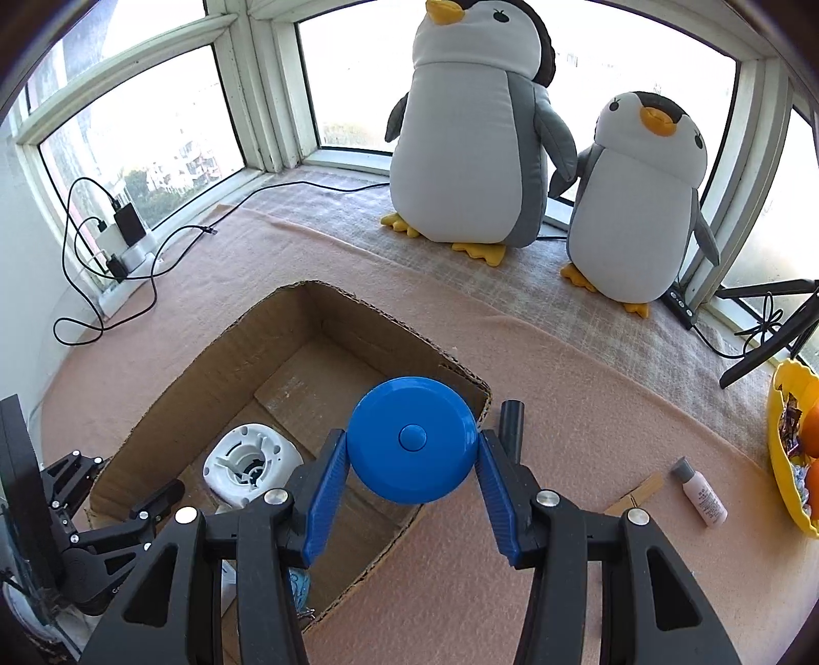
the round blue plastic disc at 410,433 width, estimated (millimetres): 47
